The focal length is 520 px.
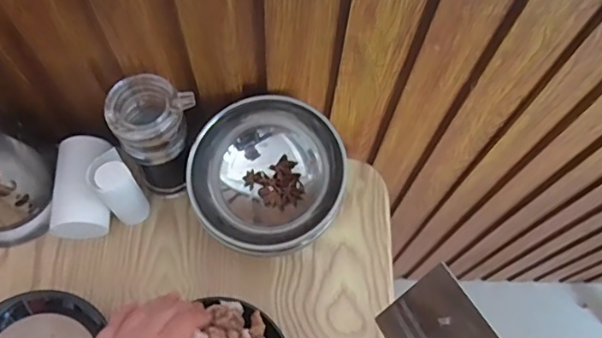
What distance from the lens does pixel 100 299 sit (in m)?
0.49

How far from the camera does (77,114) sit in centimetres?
51.8

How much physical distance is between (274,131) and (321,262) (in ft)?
0.47

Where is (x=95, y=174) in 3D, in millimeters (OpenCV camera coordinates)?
(-179, 5, 449)

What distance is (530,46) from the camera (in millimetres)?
420

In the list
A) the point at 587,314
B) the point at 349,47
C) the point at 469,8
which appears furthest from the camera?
the point at 587,314

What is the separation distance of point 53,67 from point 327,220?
0.27m

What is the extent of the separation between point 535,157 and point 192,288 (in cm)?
43.3

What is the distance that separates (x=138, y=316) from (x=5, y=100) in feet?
0.81

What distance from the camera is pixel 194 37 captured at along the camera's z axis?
1.343 feet

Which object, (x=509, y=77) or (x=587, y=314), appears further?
(x=587, y=314)

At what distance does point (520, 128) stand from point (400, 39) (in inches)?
8.17

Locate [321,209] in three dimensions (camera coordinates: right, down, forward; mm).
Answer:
(19, 37, 475)

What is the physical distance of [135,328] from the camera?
38.6cm

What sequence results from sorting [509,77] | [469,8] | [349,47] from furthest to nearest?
[509,77], [349,47], [469,8]

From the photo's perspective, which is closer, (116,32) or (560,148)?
(116,32)

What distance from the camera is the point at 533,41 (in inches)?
16.31

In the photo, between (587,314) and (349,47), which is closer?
(349,47)

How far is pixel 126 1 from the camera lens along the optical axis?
37.2 cm

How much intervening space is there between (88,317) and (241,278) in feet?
0.46

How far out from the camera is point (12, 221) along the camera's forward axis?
50.1cm

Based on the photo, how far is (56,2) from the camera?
0.38 metres

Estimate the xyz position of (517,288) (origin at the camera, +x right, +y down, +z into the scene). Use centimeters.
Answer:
(53.5, 29.6, 127.3)
